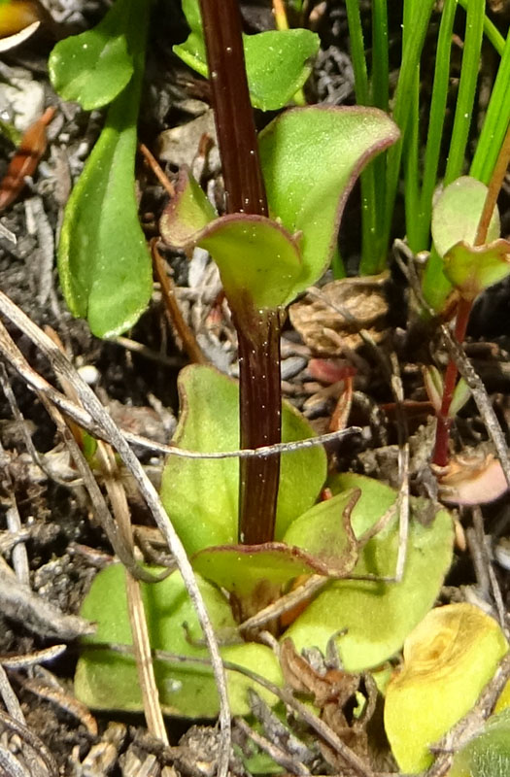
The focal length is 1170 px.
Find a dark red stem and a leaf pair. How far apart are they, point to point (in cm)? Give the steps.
Dark red stem: at (450, 388), depth ≈ 12.1 cm
Leaf pair: at (294, 204), depth ≈ 10.2 cm
Offset in the image plane ≈ 2.3 cm
Depth offset = 12.1 − 10.2 = 1.9 cm
Straight-line distance = √(offset in the image plane² + depth offset²) = √(2.3² + 1.9²) = 3.0 cm
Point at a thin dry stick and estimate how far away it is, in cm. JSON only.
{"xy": [134, 596], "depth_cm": 11.8}
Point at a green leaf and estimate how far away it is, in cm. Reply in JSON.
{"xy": [108, 224], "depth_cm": 12.7}
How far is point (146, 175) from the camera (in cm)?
13.5
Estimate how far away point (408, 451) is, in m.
0.127
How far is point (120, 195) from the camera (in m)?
0.128
